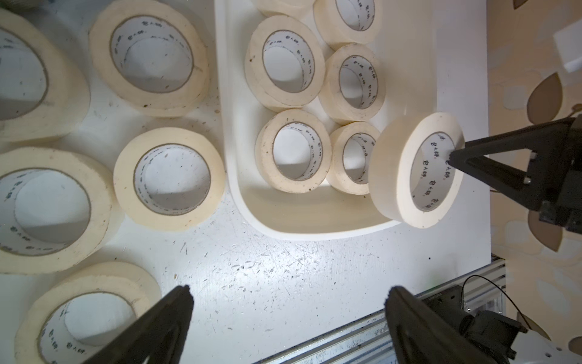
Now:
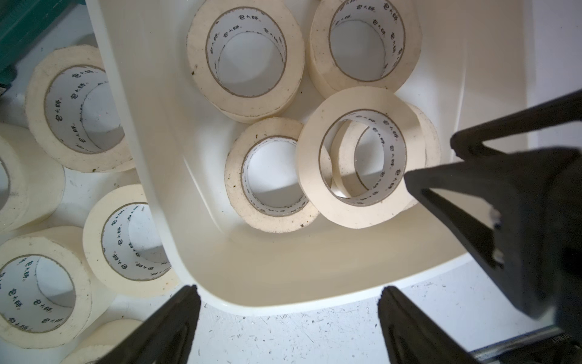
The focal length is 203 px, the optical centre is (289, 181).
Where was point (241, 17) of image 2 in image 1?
[287, 37]
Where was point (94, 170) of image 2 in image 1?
[145, 105]
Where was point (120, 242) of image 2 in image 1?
[141, 179]
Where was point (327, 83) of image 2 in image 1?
[334, 99]
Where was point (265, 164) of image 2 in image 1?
[282, 143]
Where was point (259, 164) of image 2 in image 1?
[274, 143]
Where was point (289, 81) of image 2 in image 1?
[313, 90]
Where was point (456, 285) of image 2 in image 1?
[383, 257]
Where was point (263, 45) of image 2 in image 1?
[292, 60]
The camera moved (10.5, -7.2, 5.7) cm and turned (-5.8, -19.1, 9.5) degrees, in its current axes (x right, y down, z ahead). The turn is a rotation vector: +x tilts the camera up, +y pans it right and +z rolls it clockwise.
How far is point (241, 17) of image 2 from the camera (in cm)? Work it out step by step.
In image 1: (287, 37)
Lens distortion: small, but non-square pixels can throw off triangulation
Estimated depth ≈ 20.9 cm
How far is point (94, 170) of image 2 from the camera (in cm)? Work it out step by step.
In image 1: (145, 105)
Lens distortion: small
Without the rotation = (145, 105) rotated by (5.8, 19.1, -9.5) degrees = (216, 112)
Parallax in x = 216 - 94 = 122 px
Pixels from centre = 216 - 289 = -73 px
Depth = (focal length × move right - pixels from centre × move ahead) / parallax = (203 × 10.5 - (-73) × 5.7) / 122 = (2131.5 - (-416.1)) / 122 = 2547.6 / 122 = 20.9 cm
